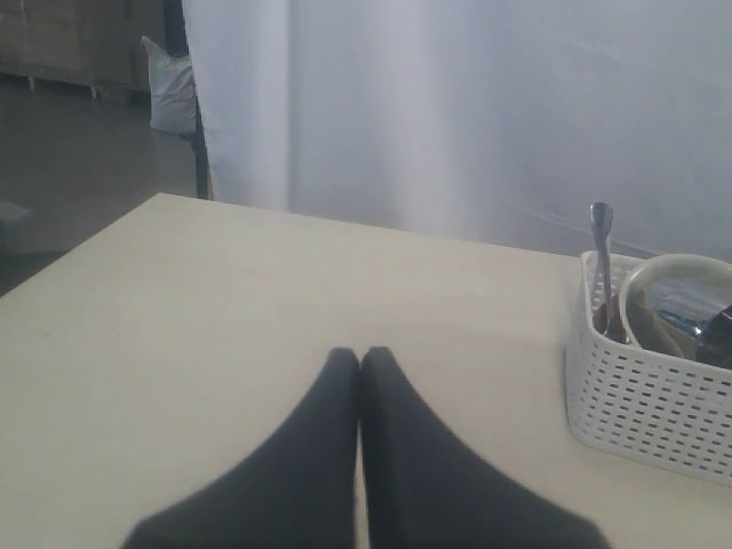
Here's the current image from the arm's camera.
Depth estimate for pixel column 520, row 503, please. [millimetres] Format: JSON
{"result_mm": 62}
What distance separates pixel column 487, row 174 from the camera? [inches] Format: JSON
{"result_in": 37.3}
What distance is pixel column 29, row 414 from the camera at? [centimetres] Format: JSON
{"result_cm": 38.4}
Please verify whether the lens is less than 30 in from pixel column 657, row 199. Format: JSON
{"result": false}
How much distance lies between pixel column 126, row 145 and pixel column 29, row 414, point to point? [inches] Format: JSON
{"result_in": 109.6}
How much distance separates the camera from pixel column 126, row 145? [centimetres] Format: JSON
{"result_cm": 290.6}
